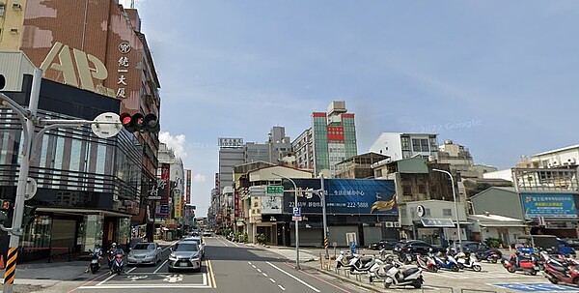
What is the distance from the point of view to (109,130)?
9758mm

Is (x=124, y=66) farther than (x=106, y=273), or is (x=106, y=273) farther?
(x=124, y=66)

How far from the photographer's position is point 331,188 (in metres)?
49.8

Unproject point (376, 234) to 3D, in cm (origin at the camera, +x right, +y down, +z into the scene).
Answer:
(1183, 1190, 5075)

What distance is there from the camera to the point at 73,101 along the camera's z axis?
86.4ft

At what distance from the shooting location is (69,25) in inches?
1633

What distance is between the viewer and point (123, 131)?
30203mm

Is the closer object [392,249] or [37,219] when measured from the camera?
[37,219]

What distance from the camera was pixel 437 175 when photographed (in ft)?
171

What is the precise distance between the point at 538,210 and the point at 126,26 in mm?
55595

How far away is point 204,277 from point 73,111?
16010mm

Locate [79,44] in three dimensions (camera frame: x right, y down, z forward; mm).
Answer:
(-23274, -11236, 41531)

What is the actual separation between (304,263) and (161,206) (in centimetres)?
3868

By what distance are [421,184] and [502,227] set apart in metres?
10.8

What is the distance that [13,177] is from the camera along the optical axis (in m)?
22.5

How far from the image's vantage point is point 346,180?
50.7 meters

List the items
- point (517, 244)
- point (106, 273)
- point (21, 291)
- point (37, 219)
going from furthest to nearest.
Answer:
point (517, 244), point (37, 219), point (106, 273), point (21, 291)

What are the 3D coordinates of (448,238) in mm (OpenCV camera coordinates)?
(19894, 11489, 46938)

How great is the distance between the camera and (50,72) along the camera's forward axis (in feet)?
116

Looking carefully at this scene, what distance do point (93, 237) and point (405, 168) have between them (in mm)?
38619

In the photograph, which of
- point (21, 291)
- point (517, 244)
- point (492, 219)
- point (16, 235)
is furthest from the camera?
point (492, 219)

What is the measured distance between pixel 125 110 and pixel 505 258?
3859 centimetres

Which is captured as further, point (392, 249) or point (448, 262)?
point (392, 249)
